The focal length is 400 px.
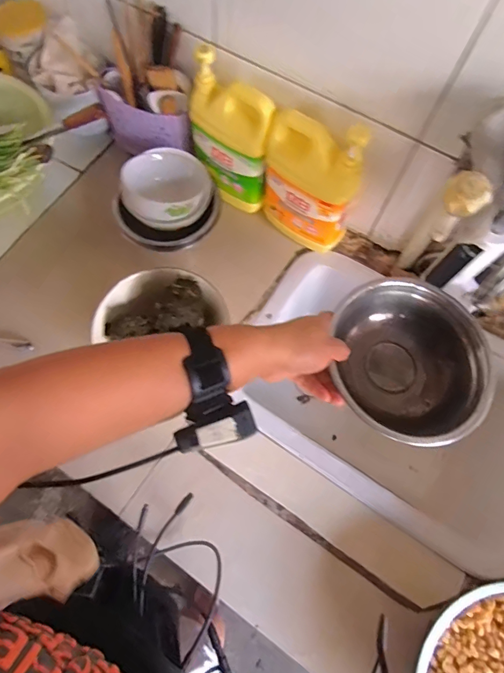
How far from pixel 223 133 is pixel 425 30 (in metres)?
0.29

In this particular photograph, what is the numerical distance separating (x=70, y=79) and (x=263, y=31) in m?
0.35

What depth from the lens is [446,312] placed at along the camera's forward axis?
46.0 centimetres

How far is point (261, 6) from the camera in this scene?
0.53m

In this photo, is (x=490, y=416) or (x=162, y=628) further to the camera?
(x=490, y=416)

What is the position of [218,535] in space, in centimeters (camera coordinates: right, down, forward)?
(-4.9, 28.5, 57.9)

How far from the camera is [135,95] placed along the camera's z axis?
0.66 metres

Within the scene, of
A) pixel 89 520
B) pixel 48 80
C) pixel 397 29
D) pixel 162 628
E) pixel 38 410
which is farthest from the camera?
pixel 89 520

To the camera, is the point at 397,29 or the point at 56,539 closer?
the point at 56,539

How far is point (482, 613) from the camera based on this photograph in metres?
0.48

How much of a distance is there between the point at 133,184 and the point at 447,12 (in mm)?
471

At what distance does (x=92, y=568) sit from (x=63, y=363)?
15.7cm

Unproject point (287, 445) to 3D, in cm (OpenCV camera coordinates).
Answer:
(5.5, 16.9, 63.0)

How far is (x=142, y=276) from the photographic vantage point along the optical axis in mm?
603

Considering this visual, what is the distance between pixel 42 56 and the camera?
689 millimetres

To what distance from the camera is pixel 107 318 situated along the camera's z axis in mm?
593

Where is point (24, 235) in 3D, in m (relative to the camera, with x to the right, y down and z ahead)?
(-0.408, -0.180, 0.705)

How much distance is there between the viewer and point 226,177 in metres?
0.68

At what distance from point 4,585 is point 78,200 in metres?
0.66

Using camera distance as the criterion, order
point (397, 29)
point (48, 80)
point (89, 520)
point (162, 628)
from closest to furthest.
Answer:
point (162, 628) → point (397, 29) → point (48, 80) → point (89, 520)

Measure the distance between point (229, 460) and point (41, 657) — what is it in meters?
0.39

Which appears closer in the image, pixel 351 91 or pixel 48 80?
pixel 351 91

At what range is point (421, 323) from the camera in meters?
0.47
